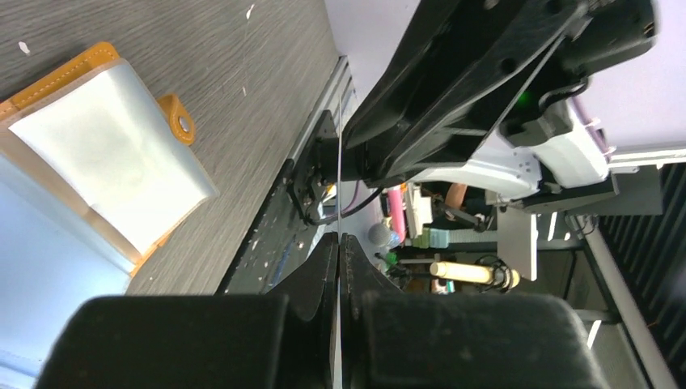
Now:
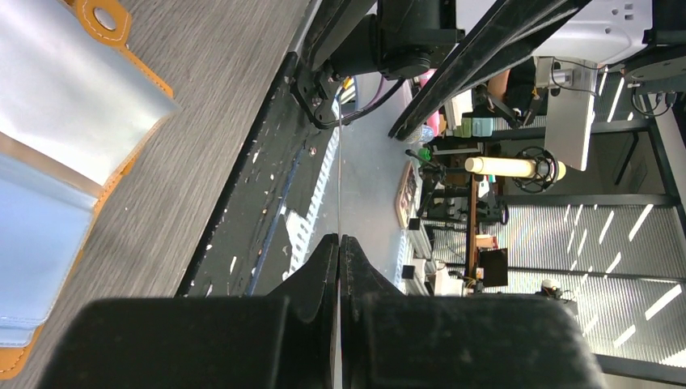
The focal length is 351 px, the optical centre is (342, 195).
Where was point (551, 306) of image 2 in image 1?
on the gripper
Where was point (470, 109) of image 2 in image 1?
[430, 219]
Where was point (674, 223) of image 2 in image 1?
[621, 340]
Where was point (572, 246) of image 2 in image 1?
hidden
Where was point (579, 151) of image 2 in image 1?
[528, 261]
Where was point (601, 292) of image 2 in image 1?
out of view
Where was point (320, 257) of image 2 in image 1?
on the gripper
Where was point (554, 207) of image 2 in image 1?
hidden
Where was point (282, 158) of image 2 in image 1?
[275, 248]
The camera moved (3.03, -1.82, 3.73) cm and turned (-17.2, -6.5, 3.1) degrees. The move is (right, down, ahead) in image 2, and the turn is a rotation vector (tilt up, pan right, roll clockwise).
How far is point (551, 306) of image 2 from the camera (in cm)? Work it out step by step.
Same point in image 1: it moves with the camera, so can't triangulate
Estimated depth ≈ 3.4 cm
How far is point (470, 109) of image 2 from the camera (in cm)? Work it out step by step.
Same point in image 1: (430, 219)
Lens distortion: small
With the camera's turn undone = (430, 219) rotated by (17.2, 6.5, -3.1) degrees = (475, 105)
Parallax in x = 475 - 470 = 5 px, too small to triangulate
Estimated depth ≈ 137.4 cm
